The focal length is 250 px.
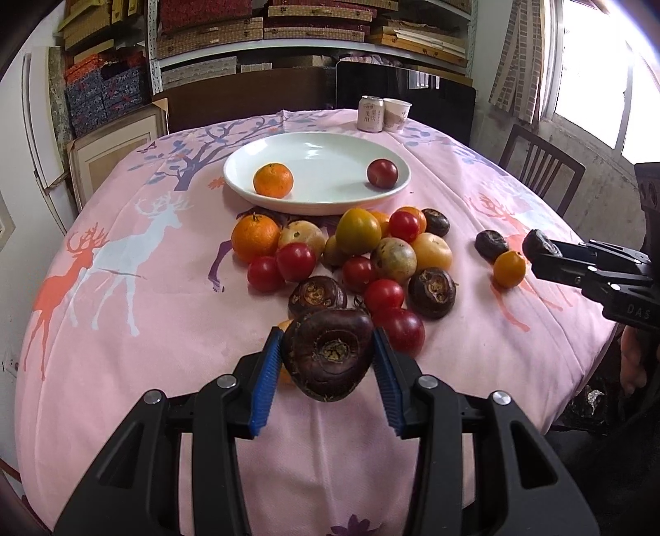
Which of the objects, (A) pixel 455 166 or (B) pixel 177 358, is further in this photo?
(A) pixel 455 166

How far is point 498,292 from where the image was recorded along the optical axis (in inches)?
8.26

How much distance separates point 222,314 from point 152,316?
67mm

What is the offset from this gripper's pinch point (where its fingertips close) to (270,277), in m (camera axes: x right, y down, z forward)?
(-0.044, -0.030, 0.066)

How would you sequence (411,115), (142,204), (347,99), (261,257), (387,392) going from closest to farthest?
(387,392) → (261,257) → (142,204) → (347,99) → (411,115)

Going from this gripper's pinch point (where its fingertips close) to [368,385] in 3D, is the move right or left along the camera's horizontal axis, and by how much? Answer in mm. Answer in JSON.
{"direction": "right", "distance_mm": 28}

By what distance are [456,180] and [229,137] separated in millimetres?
499

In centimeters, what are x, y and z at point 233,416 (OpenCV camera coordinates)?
(-2.7, 4.3, 6.3)

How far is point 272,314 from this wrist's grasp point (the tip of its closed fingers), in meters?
0.075

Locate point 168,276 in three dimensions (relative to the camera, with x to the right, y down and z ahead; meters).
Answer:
(-0.153, 0.004, 0.211)

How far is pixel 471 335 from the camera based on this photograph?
0.578ft

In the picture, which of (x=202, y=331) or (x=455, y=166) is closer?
(x=202, y=331)

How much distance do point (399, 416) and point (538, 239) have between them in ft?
0.547

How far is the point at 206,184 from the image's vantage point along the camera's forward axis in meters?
0.339

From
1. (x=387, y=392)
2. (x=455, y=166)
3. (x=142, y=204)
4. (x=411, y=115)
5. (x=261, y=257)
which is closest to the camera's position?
(x=387, y=392)

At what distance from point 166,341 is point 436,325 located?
21.3 centimetres

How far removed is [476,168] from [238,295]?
0.497 m

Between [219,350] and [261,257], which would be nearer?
[219,350]

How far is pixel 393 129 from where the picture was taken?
1.836 ft

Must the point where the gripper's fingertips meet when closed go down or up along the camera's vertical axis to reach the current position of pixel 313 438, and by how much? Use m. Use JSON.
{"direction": "down", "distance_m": 0.063}

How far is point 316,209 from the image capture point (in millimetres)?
248

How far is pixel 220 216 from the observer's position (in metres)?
0.282

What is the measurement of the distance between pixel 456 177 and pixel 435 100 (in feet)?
4.044

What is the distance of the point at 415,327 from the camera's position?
0.502ft

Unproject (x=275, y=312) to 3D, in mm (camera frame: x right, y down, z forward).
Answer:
(-40, 32, 195)

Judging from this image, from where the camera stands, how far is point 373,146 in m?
0.387

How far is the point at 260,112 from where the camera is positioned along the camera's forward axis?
1.079 metres
